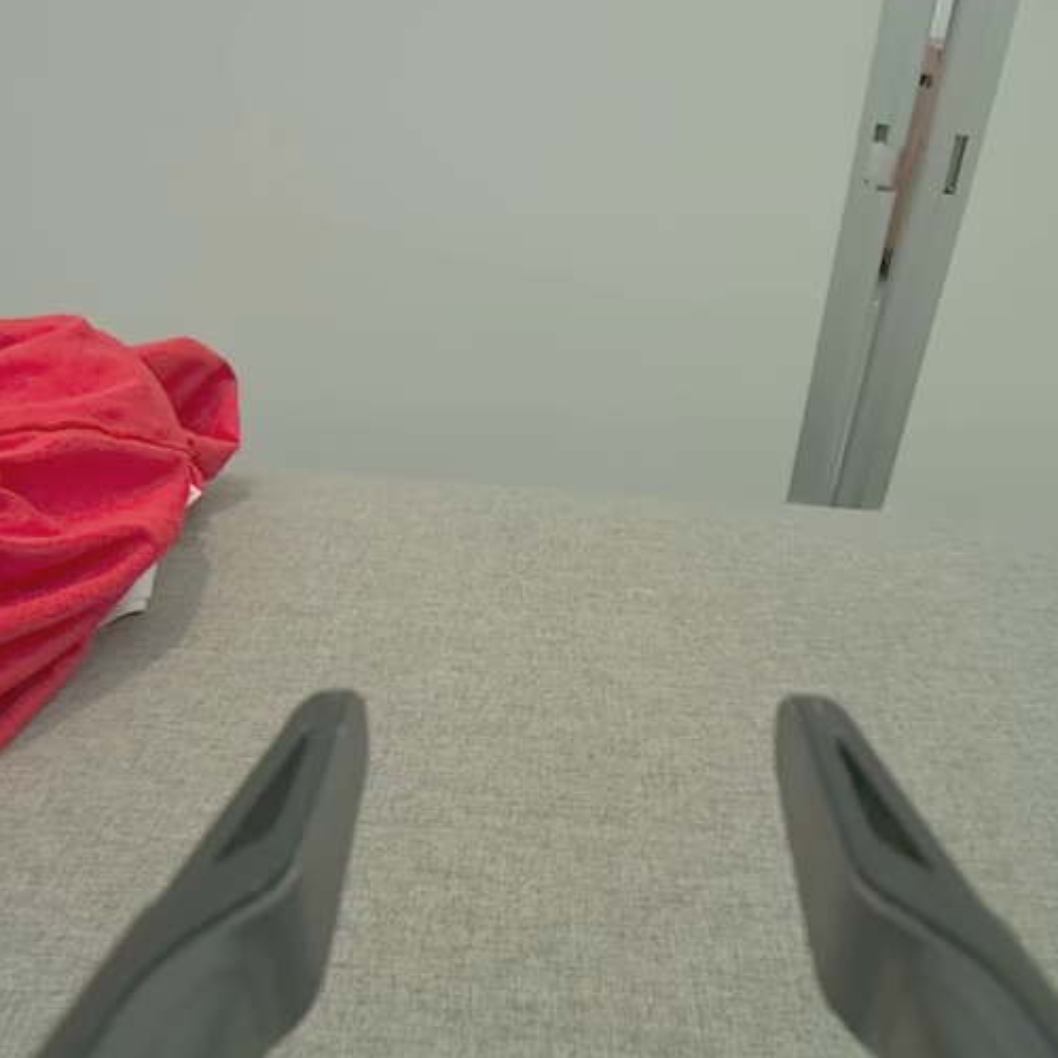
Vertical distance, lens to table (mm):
195
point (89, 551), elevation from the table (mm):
40
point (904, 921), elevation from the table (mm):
133
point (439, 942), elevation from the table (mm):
0
